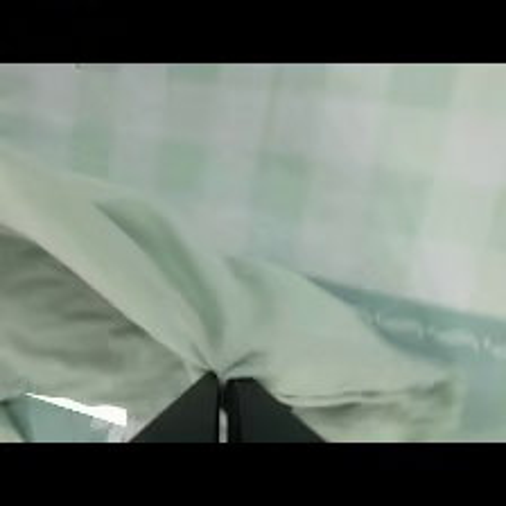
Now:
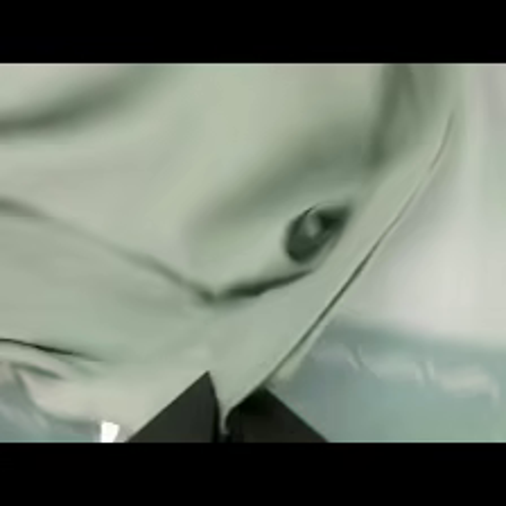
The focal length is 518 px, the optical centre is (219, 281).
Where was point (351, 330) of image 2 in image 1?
[371, 301]
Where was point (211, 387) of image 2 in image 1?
on the gripper
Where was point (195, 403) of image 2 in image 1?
on the gripper
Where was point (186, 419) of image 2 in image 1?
on the gripper
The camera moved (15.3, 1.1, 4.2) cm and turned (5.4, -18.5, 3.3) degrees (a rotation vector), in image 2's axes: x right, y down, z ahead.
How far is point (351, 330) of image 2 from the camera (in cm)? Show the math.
In image 1: (371, 301)
Lens distortion: small
Corrected for the turn = (371, 301) rotated by (-5.4, 18.5, -3.3) degrees = (585, 342)
Parallax in x = 585 - 351 = 234 px
Pixels from centre = 585 - 219 = 366 px
Depth = (focal length * move right - pixels from centre * move ahead) / parallax = (518 * 15.3 - 366 * 4.2) / 234 = (7925.4 - 1537.2) / 234 = 6388.2 / 234 = 27.3 cm
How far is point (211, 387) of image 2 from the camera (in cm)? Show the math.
In image 1: it moves with the camera, so can't triangulate
Depth ≈ 17.4 cm
